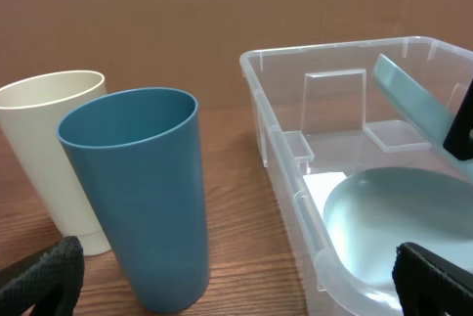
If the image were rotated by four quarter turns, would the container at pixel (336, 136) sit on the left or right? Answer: right
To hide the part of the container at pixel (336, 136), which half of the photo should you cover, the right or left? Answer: right
